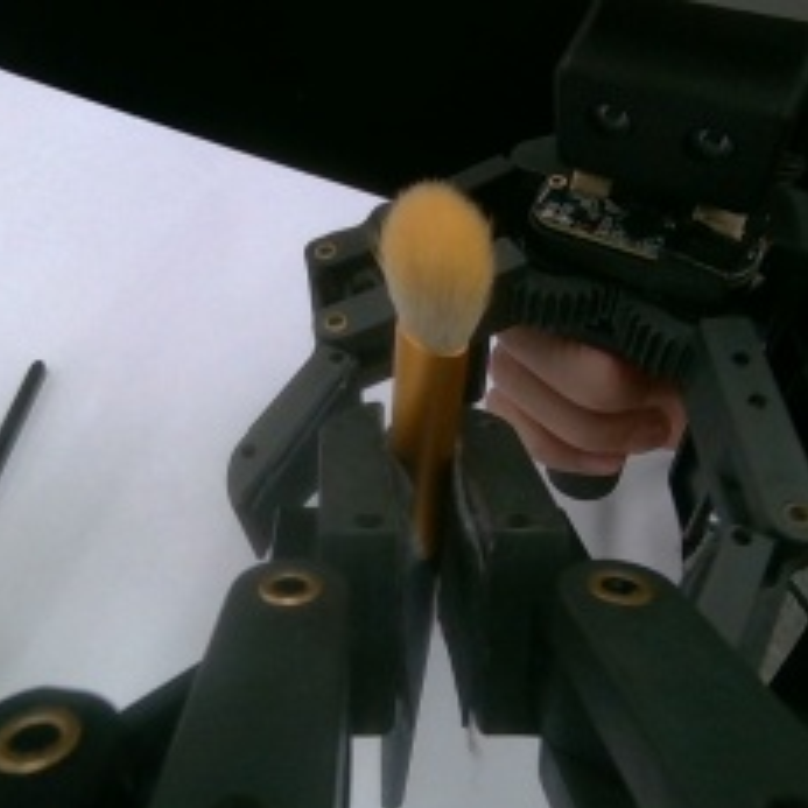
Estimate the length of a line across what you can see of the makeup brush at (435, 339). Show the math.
Actual size: about 4.3 cm
Opposite edges: (435, 183), (435, 540)
Apparent size = 540 - 183 = 357 px
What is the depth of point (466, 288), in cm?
7.9
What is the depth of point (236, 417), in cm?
32.8
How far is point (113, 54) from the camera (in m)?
1.010
